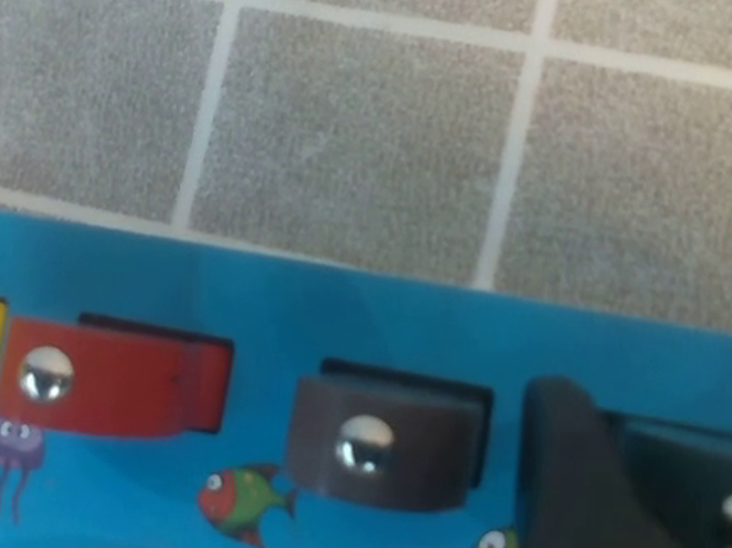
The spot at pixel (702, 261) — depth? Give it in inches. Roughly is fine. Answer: 6 inches.
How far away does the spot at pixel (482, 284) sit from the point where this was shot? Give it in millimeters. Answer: 153 millimeters.
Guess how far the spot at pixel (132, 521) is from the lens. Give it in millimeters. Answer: 153 millimeters.
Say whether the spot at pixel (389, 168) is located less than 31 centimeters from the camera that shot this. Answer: Yes.
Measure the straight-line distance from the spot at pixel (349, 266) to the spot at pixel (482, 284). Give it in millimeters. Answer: 21 millimeters.
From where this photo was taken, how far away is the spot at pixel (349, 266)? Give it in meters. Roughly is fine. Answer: 0.16 meters.
